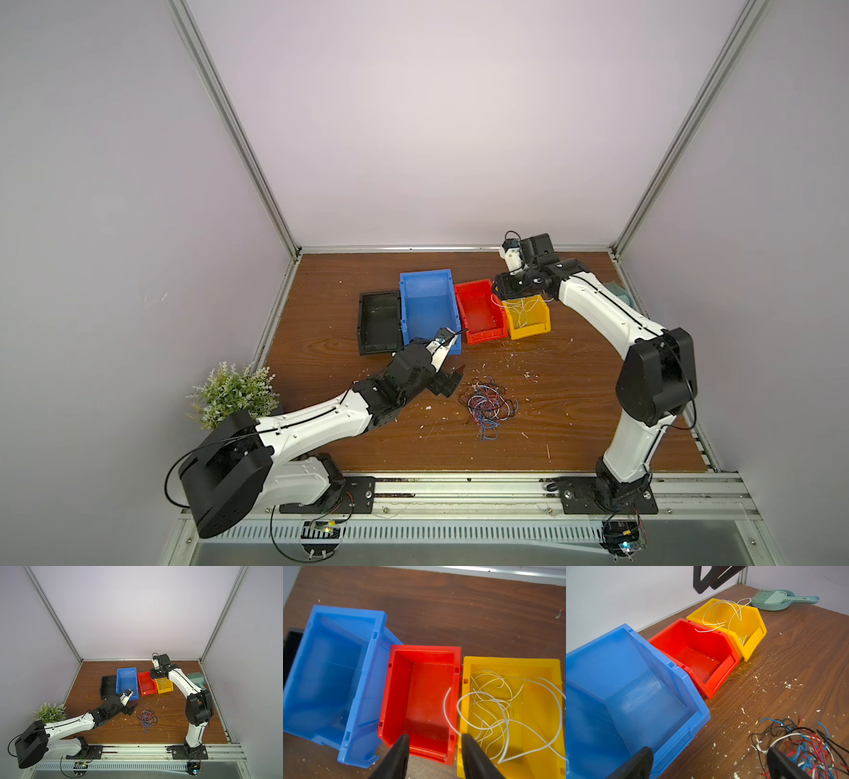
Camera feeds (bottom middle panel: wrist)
[request] What is the remaining forward travel for the fingers to reach the yellow bin @ 512,660?
[reply] approx. 3.9 inches
[request] How should I move, left or right, to get my gripper in line with the yellow bin @ 512,660?
[reply] right
[request] In the image seen by the wrist camera, must the arm shift upward or downward to aim at the yellow bin @ 512,660?
[reply] up
